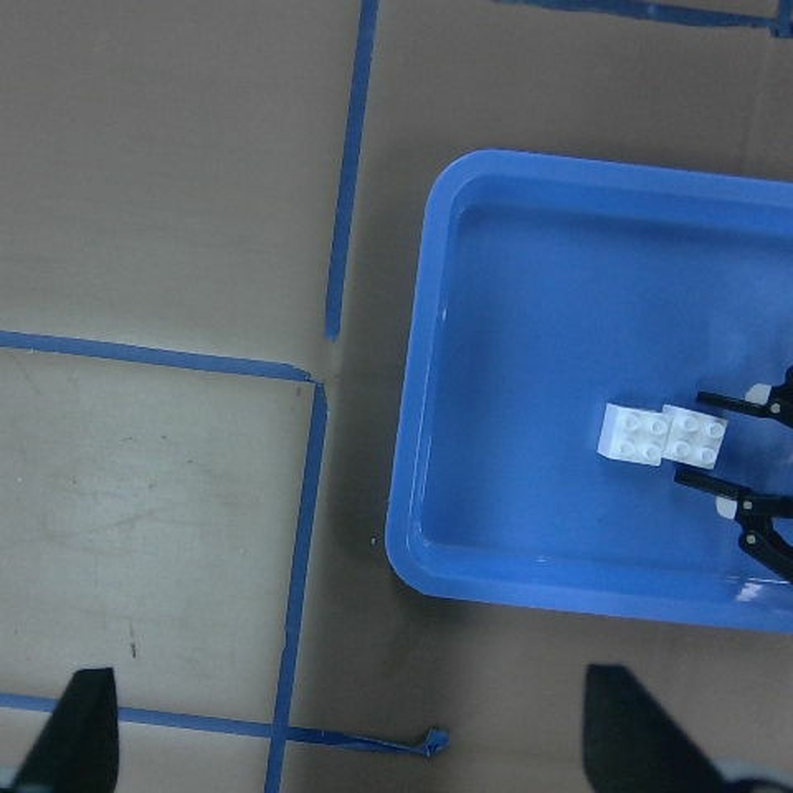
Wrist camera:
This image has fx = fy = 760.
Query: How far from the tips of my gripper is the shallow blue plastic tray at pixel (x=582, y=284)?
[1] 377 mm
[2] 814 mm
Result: 1
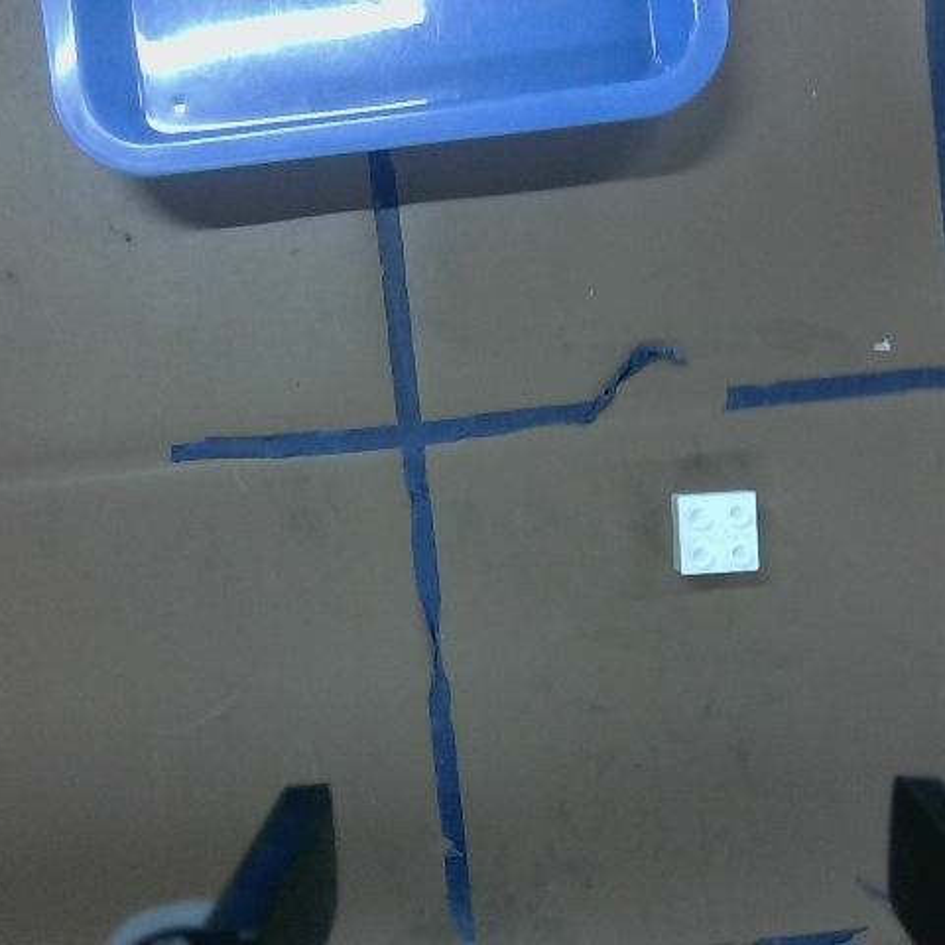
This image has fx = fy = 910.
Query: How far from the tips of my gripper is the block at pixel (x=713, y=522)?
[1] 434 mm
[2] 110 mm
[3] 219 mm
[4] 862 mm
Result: 3
